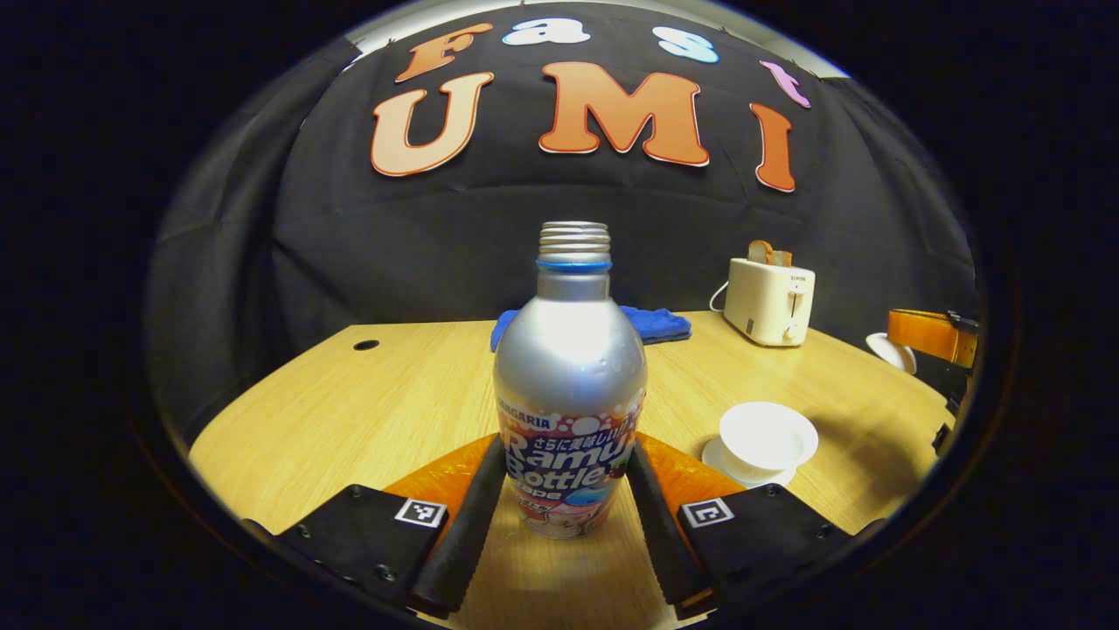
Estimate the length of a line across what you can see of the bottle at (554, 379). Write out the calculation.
Actual size ≈ 5.3 cm
Opposite edges: (494, 379), (645, 379)
Size in the image = 645 - 494 = 151 px
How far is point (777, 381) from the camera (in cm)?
27.5
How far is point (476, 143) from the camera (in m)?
0.403
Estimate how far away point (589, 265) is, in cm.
8.8
